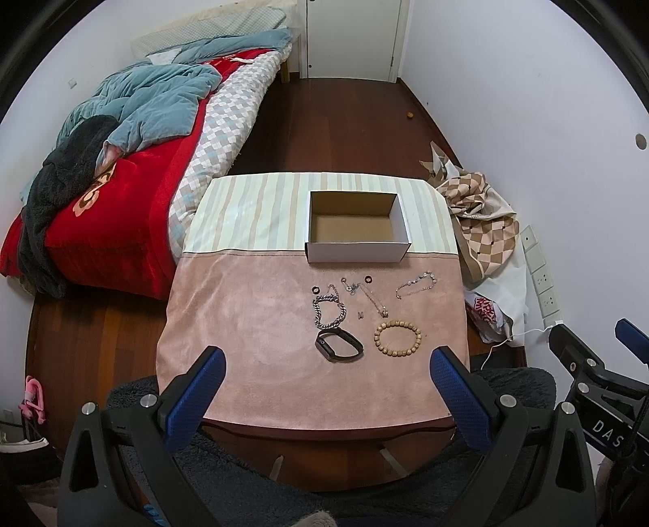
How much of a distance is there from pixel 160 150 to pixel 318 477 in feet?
3.738

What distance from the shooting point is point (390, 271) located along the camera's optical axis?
45.4 cm

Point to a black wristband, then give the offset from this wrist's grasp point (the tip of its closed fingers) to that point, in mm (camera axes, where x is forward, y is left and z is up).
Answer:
(339,345), offset (263, -21, -79)

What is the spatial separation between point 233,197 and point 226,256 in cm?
15.6

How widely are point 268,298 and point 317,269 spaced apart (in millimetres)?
102

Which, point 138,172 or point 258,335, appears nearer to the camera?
point 258,335

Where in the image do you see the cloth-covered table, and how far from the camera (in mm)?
(243,324), 402 mm

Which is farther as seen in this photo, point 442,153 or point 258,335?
point 442,153

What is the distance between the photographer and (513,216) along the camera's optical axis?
701 millimetres

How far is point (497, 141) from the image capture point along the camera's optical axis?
0.807 meters

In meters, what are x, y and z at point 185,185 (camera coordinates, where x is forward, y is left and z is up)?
(0.501, 0.339, 0.216)

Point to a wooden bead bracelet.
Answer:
(398, 339)

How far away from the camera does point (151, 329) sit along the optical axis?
2.670 feet

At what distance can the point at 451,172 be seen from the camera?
3.001 feet

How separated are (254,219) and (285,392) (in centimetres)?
34.2

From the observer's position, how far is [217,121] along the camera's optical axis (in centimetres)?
64.4

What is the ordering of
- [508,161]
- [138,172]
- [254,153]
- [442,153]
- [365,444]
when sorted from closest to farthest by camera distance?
[138,172]
[365,444]
[508,161]
[442,153]
[254,153]

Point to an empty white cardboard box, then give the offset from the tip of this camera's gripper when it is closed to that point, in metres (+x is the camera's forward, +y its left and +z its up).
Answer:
[357,227], offset (0.361, -0.062, 0.130)

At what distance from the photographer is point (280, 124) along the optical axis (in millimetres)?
1383

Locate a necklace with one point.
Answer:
(368, 293)

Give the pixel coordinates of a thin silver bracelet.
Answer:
(417, 284)

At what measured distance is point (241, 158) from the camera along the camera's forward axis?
3.990ft

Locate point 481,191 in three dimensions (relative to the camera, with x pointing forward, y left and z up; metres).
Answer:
(0.776, -0.590, 0.317)
